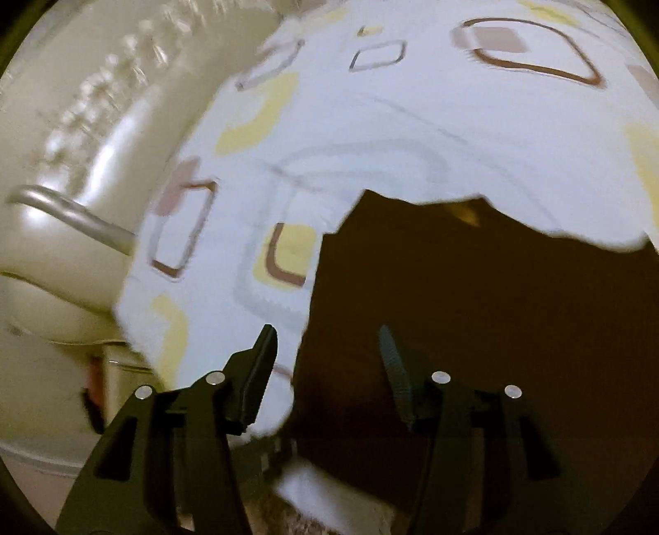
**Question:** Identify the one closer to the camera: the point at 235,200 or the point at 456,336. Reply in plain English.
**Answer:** Depth-wise, of the point at 235,200 and the point at 456,336, the nearer is the point at 456,336.

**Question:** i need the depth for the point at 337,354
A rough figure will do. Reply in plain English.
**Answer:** The range from the camera to the point at 337,354 is 18 centimeters.

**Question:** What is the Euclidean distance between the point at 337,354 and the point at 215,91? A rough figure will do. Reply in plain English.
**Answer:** The distance from the point at 337,354 to the point at 215,91 is 95 centimeters.

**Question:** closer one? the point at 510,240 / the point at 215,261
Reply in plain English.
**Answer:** Depth-wise, of the point at 510,240 and the point at 215,261, the nearer is the point at 510,240.

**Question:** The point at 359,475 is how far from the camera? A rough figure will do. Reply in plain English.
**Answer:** Along the camera's viewing axis, the point at 359,475 is 14 centimeters out.

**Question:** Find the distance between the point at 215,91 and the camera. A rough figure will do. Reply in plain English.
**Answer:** In this image, the depth of the point at 215,91 is roughly 68 centimeters.

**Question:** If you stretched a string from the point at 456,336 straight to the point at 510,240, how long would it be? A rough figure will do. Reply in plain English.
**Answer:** A straight line from the point at 456,336 to the point at 510,240 would be 8 centimeters long.

